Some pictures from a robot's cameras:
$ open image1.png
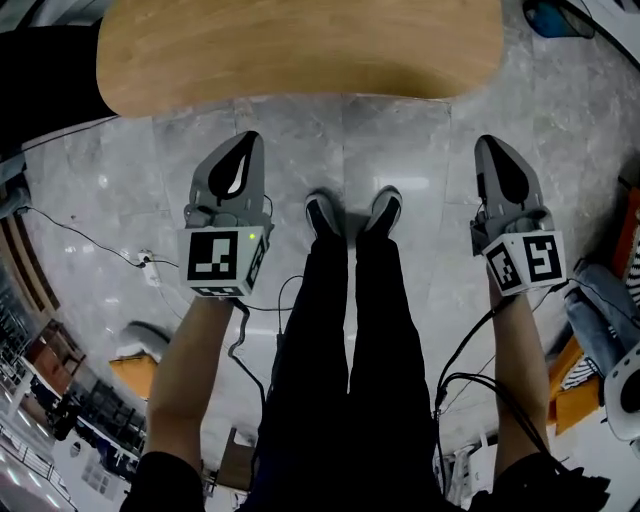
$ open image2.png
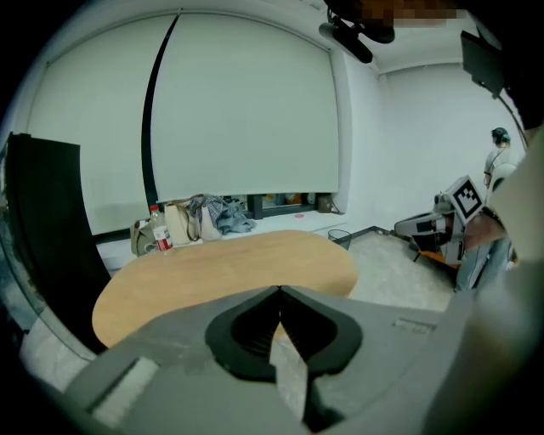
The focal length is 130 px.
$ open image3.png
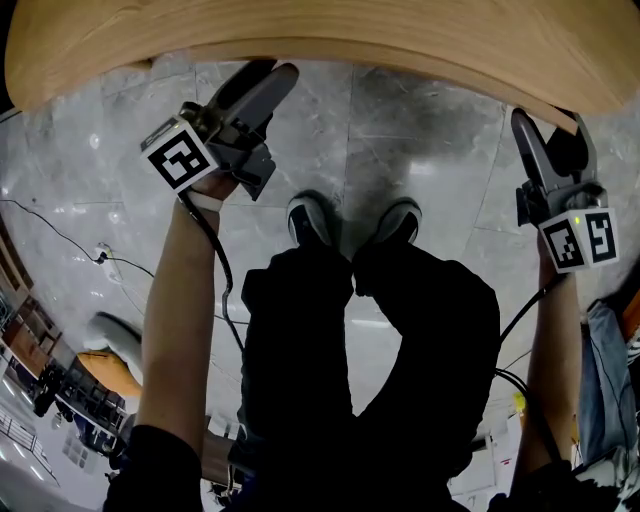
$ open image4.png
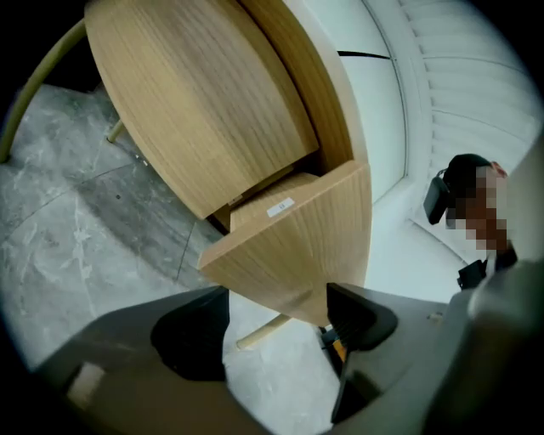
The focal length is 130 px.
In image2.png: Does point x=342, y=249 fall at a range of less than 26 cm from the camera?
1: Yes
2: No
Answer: 2: No
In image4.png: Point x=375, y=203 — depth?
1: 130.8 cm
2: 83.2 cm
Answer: 1: 130.8 cm
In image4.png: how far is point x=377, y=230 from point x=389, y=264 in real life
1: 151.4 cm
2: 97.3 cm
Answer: 2: 97.3 cm
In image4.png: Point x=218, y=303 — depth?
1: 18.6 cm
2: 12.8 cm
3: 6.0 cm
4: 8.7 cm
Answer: 4: 8.7 cm
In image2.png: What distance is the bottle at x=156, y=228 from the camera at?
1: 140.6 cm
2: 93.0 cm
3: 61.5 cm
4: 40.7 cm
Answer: 4: 40.7 cm
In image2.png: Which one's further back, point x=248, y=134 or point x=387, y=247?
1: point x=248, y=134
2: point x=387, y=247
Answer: 2: point x=387, y=247
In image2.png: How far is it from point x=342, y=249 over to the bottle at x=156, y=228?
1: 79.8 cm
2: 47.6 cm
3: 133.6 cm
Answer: 1: 79.8 cm
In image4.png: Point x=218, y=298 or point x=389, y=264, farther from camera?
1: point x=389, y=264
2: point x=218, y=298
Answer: 1: point x=389, y=264
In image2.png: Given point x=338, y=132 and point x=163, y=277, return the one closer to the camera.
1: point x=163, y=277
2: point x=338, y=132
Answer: 1: point x=163, y=277
